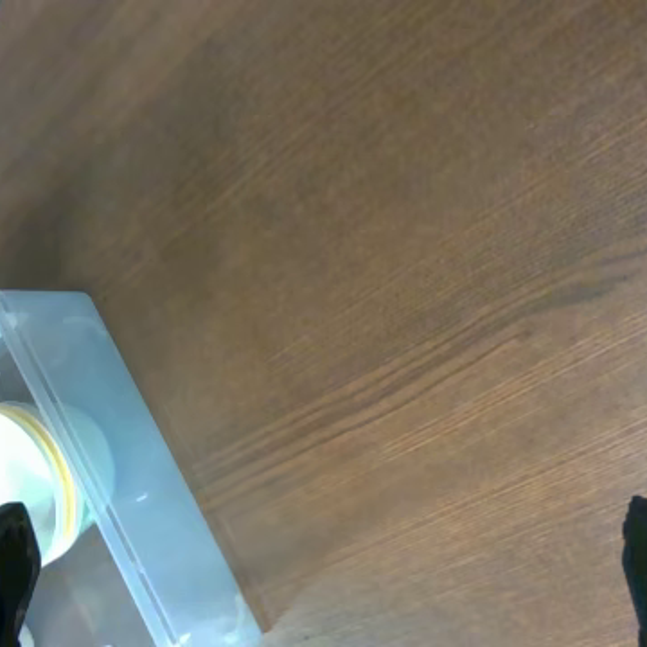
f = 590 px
Ignoring sideways offset, the container located at (11,347) is ahead of the fingertips along the gripper's pointing direction by 0.240 m.
Taken left-right from the claw, the container located at (11,347) is located 0.186 m to the left.
